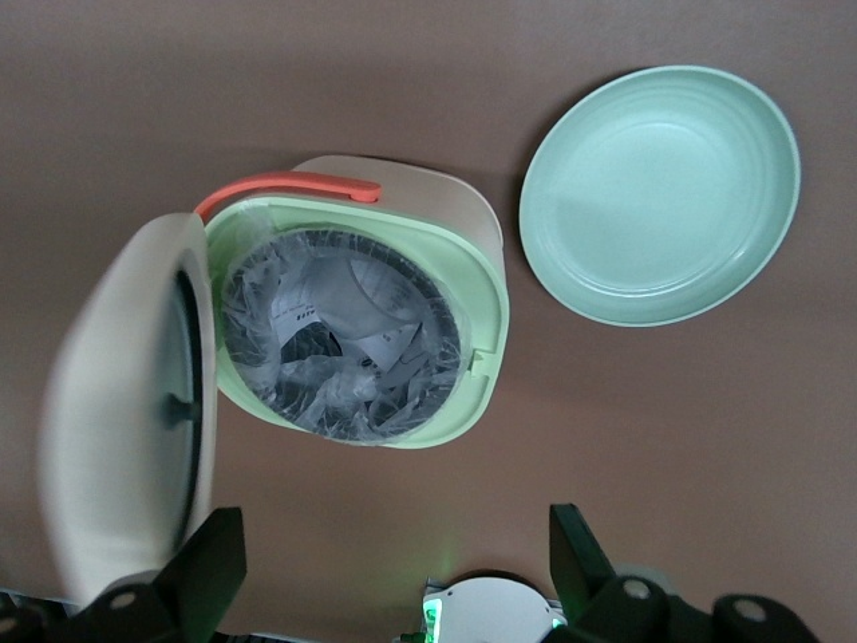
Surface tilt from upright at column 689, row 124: 78°
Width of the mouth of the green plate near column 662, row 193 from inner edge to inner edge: 7.4 in
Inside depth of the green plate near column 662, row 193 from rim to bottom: 0.7 in
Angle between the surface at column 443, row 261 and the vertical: 80°
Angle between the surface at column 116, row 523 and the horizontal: 49°
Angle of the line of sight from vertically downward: 30°
